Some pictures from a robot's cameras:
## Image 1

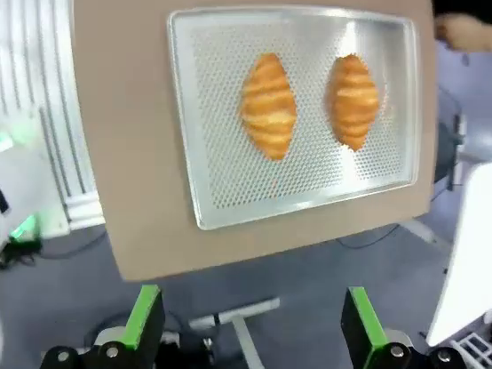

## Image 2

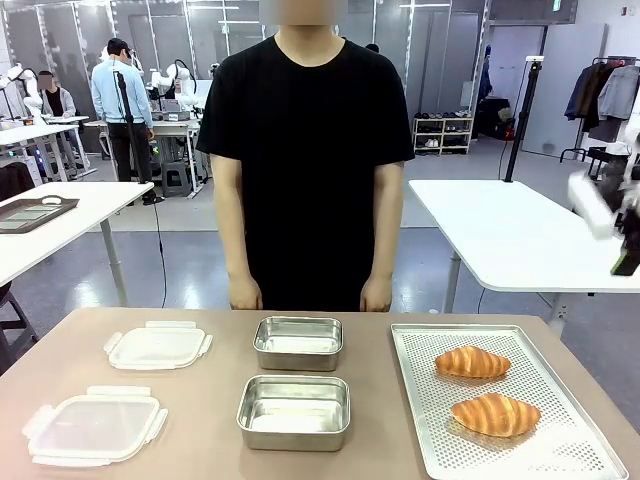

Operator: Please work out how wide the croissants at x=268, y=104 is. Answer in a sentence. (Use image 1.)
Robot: The croissants at x=268, y=104 has a width of 73 mm.
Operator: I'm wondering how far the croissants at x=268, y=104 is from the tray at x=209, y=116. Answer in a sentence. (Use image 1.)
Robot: From the tray at x=209, y=116 to the croissants at x=268, y=104 it is 84 mm.
